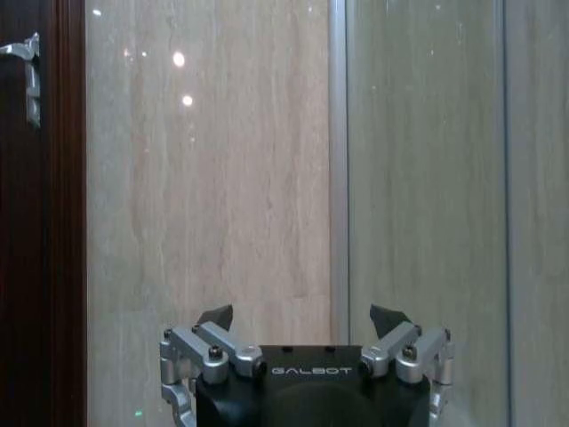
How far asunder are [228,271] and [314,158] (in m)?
0.270

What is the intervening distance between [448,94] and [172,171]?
495 millimetres

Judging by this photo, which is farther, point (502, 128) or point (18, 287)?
point (18, 287)

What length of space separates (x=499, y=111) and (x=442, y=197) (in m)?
0.107

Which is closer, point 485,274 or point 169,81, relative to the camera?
point 485,274

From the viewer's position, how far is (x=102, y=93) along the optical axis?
553 millimetres

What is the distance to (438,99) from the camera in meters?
0.416

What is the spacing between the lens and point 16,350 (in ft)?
1.961

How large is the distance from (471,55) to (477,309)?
9.45 inches

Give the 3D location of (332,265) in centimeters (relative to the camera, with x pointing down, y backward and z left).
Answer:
(7.7, -66.3, -10.4)

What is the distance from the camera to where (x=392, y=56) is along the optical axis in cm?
51.3

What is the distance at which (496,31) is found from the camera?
0.335 metres

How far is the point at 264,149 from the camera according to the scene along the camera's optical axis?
636 millimetres

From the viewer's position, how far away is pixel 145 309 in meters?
0.568

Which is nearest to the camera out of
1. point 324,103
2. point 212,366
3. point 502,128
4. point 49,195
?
point 212,366

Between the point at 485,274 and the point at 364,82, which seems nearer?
the point at 485,274

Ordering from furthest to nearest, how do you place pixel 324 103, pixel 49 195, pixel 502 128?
pixel 324 103, pixel 49 195, pixel 502 128

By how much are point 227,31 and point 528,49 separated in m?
0.523

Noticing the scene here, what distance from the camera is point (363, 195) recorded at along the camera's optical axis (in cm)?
59.7

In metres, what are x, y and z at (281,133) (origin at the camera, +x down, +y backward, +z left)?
(-0.145, -0.647, 0.014)

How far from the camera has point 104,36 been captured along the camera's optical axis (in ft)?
1.820

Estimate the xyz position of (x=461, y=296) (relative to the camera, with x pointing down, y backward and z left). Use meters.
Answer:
(0.075, -0.379, -0.229)

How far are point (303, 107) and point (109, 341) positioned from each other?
0.538 metres
